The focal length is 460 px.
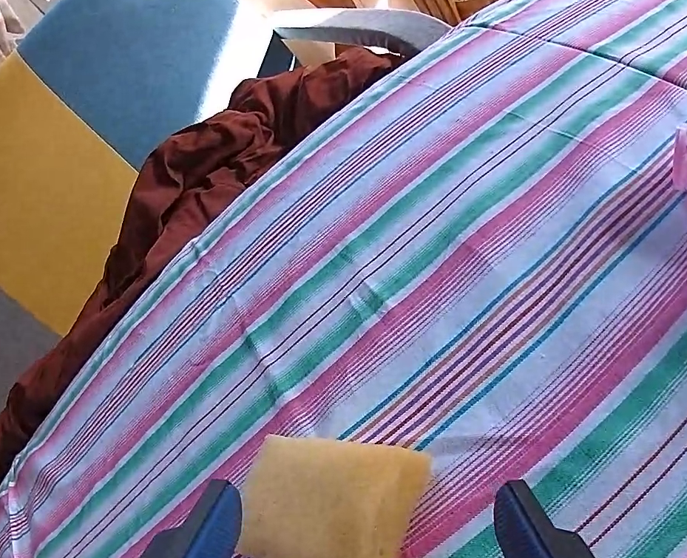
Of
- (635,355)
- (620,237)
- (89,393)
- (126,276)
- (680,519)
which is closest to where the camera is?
(680,519)

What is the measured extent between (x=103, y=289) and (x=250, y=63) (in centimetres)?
52.6

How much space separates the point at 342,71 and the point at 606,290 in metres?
0.435

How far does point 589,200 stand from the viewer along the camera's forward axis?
209 millimetres

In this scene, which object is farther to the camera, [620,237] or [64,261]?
[64,261]

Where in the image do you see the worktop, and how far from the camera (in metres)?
(523, 307), 0.197 metres

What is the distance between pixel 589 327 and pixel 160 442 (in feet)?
0.866

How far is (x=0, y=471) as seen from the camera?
46.6 cm

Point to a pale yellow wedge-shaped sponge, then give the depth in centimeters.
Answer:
[330, 513], 14.9 centimeters

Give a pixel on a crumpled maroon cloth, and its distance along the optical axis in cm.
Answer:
[198,181], 54.0 cm

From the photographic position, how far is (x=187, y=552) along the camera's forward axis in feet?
0.250

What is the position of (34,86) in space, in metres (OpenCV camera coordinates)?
(-0.583, -0.398, 0.666)

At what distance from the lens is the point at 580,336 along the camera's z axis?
0.568 ft

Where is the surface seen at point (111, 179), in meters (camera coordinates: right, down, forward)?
(-0.447, -0.210, 0.789)

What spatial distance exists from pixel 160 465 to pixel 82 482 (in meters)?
0.106

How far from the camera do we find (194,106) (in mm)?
803

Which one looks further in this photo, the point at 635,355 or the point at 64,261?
the point at 64,261

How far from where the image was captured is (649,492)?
0.122 m

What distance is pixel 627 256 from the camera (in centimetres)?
18.1

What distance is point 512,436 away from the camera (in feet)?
0.540
